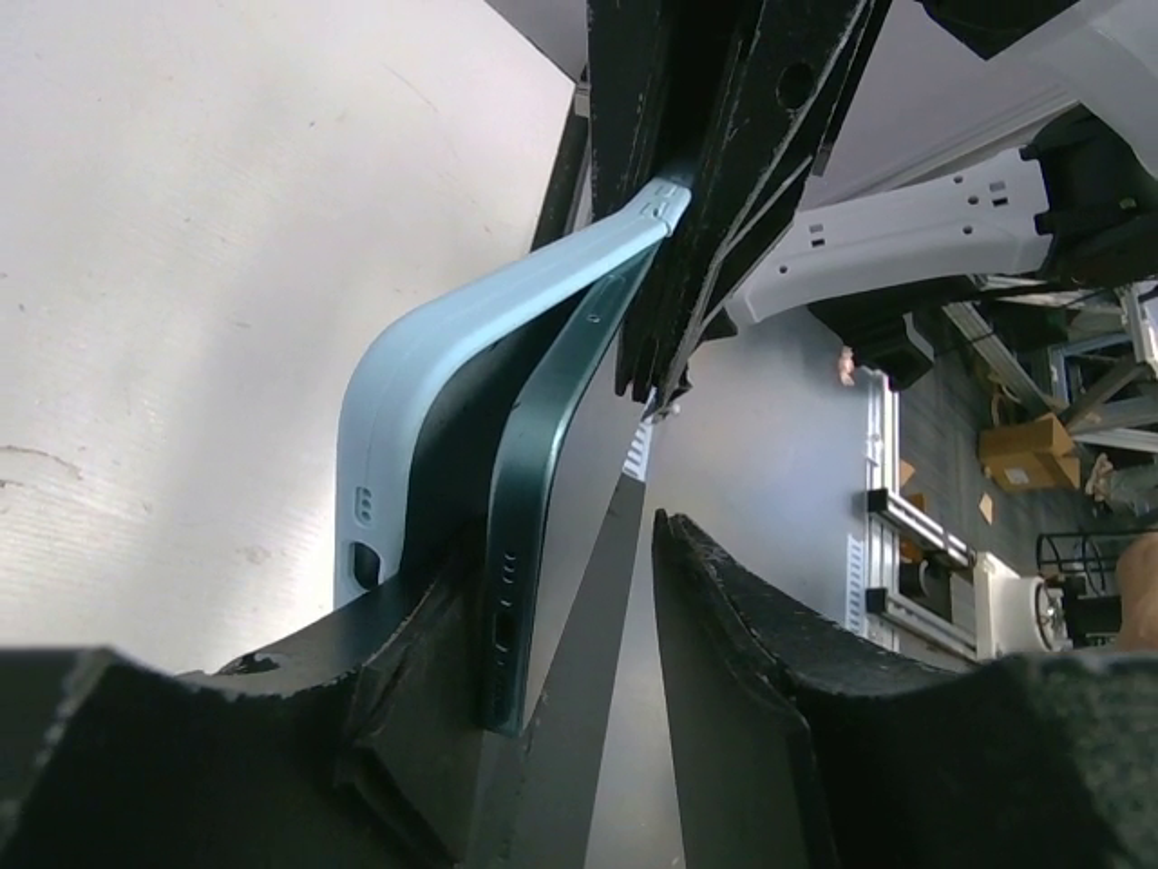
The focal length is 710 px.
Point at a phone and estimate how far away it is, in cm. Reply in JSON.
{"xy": [569, 433], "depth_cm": 10.8}
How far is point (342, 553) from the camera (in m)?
0.113
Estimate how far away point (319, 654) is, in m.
0.075
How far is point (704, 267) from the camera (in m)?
0.176
